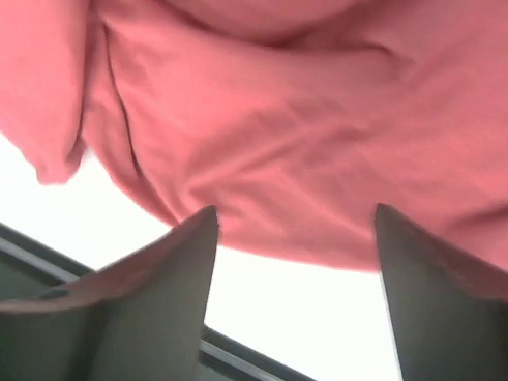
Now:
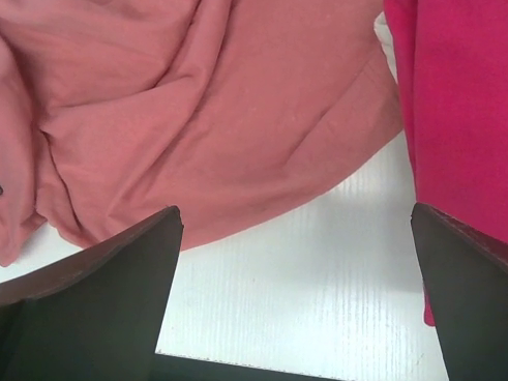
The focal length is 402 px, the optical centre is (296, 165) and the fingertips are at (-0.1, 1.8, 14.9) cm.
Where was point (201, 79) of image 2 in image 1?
[401, 61]
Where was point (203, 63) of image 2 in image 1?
[416, 41]
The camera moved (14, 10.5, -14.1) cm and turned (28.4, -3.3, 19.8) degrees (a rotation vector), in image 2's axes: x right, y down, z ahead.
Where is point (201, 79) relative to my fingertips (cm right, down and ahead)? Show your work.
In image 1: (401, 61)
Lens distortion: small
Corrected for the turn = (401, 61) rotated by (-28.4, 3.3, -19.8) degrees = (416, 227)
Disparity in x = 416 - 201 = 215 px
Pixels from centre = 416 - 296 = 120 px
Depth = (focal length × move right - pixels from centre × move ahead) / disparity = (402 × 14 - 120 × (-14.1)) / 215 = (5628 - (-1692)) / 215 = 7320 / 215 = 34.0 cm
Right of the camera = (x - centre x) × depth / focal length = (201 - 296) × 34.0 / 402 = -8.0 cm
Down from the camera = (y - centre y) × depth / focal length = (79 - 165) × 34.0 / 402 = -7.3 cm
Offset = (right, down, depth) - fingertips = (-8.0, -7.3, 34.0) - (-0.1, 1.8, 14.9) = (-7.9, -9.1, 19.1) cm
Would the fingertips close on that exact spot? no
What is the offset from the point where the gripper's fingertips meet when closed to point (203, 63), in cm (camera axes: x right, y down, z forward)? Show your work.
In image 1: (416, 41)
Lens distortion: small
Corrected for the turn = (416, 41) rotated by (-28.4, 3.3, -19.8) degrees = (421, 204)
Disparity in x = 421 - 203 = 218 px
Pixels from centre = 421 - 296 = 125 px
Depth = (focal length × move right - pixels from centre × move ahead) / disparity = (402 × 14 - 125 × (-14.1)) / 218 = (5628 - (-1762.5)) / 218 = 7390.5 / 218 = 33.9 cm
Right of the camera = (x - centre x) × depth / focal length = (203 - 296) × 33.9 / 402 = -7.8 cm
Down from the camera = (y - centre y) × depth / focal length = (63 - 165) × 33.9 / 402 = -8.6 cm
Offset = (right, down, depth) - fingertips = (-7.8, -8.6, 33.9) - (-0.1, 1.8, 14.9) = (-7.7, -10.4, 19.0) cm
Would the fingertips close on that exact spot? no
